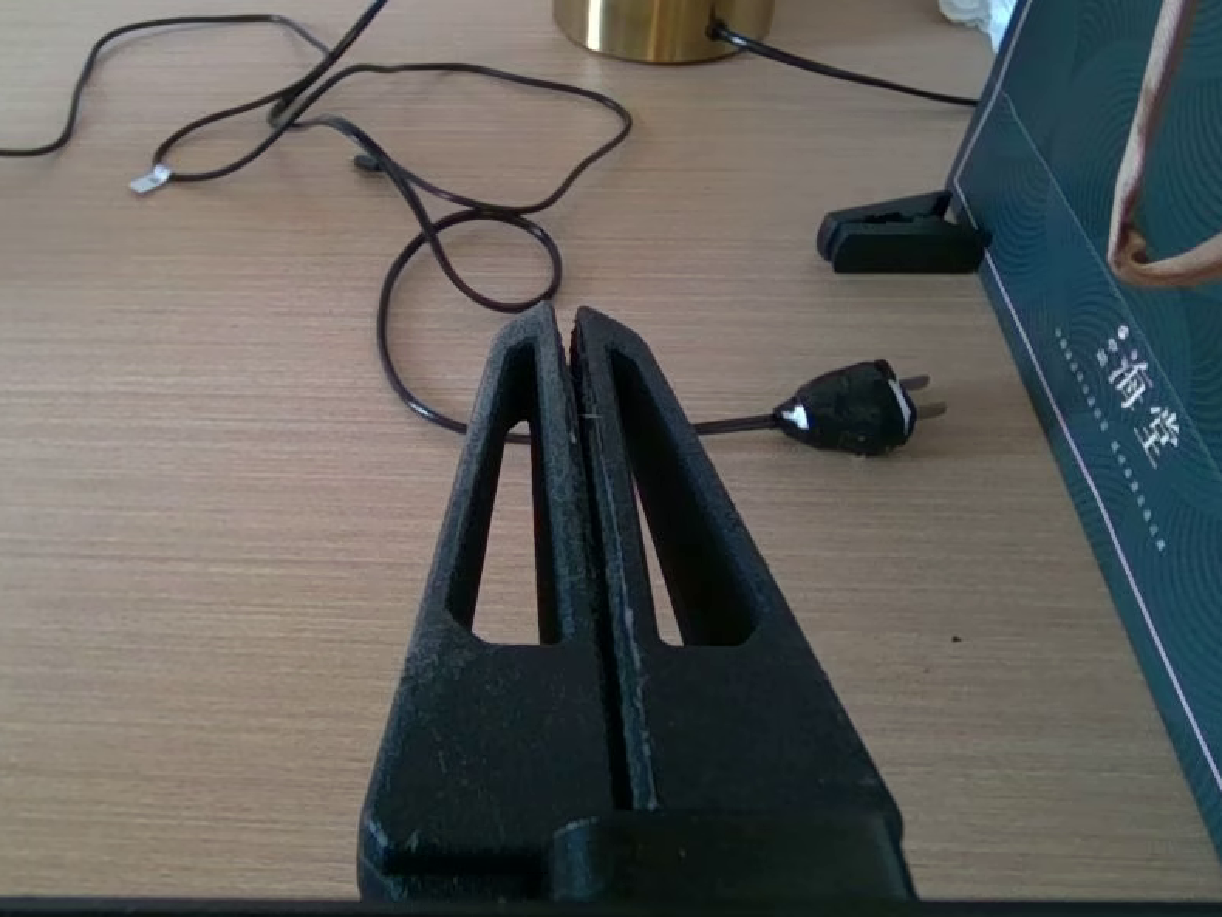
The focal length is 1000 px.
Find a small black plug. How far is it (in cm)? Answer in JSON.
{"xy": [853, 412], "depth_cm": 32.2}
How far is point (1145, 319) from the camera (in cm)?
29.1
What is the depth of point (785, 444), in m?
0.341
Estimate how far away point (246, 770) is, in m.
0.265
